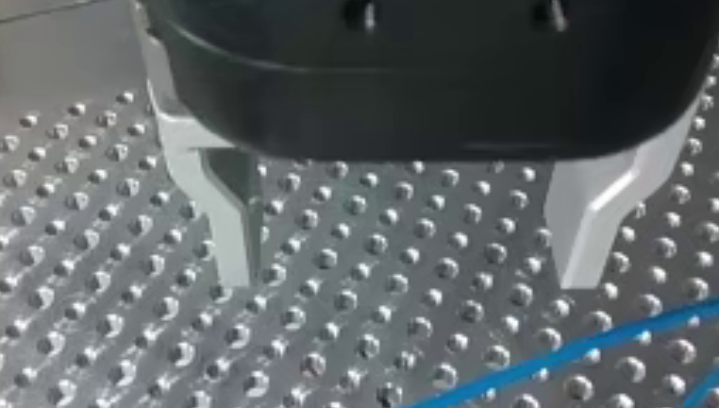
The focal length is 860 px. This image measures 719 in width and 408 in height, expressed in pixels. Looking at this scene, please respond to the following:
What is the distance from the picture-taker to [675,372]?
0.958 ft

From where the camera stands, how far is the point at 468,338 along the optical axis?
0.298m

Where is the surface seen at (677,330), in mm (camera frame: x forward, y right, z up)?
(303, 111, -44)

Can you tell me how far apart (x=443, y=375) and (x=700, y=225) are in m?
0.121

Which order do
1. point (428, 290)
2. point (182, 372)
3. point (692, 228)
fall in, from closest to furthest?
point (182, 372) < point (428, 290) < point (692, 228)

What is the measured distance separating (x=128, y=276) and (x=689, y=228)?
0.211 meters

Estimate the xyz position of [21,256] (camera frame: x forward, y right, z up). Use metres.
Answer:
(0.315, -0.125, -0.019)

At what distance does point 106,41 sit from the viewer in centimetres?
38.9

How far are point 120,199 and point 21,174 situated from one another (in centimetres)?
4.4

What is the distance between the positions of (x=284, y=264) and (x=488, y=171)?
9.2cm

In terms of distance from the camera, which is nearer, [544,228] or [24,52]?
[544,228]

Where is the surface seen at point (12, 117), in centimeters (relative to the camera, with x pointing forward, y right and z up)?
(35.8, -14.5, 3.6)

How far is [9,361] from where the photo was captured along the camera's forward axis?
0.287 metres

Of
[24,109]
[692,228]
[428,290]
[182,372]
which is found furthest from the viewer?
[24,109]

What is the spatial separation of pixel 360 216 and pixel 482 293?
0.056 metres

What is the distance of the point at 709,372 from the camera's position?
11.50 inches

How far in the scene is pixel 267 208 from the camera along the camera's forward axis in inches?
13.11

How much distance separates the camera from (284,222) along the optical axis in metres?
0.327

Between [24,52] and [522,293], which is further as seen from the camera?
[24,52]

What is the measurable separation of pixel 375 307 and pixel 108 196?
0.114 metres

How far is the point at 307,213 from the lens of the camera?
13.03 inches

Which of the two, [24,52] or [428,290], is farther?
[24,52]

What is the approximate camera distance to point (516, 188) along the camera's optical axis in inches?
13.44
